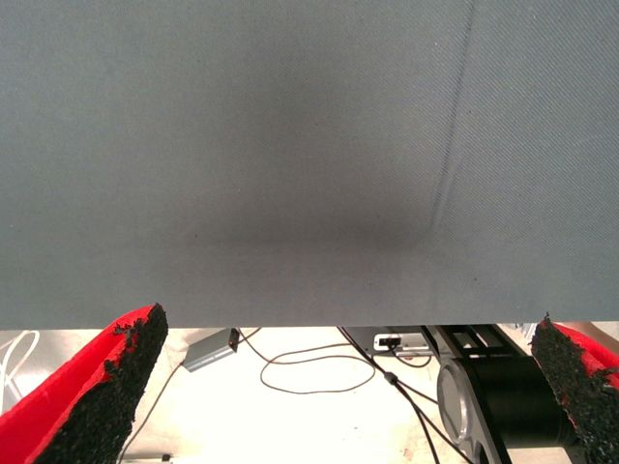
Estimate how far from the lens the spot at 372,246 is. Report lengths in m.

Around 0.21 metres.

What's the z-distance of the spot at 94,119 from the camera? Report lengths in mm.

169 millimetres or so.

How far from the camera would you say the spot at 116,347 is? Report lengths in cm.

It's about 8 centimetres away.

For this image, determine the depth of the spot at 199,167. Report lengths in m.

Around 0.18 metres.

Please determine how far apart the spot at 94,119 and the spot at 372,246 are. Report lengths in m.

0.15 metres or so.

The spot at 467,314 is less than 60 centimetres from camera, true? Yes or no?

yes

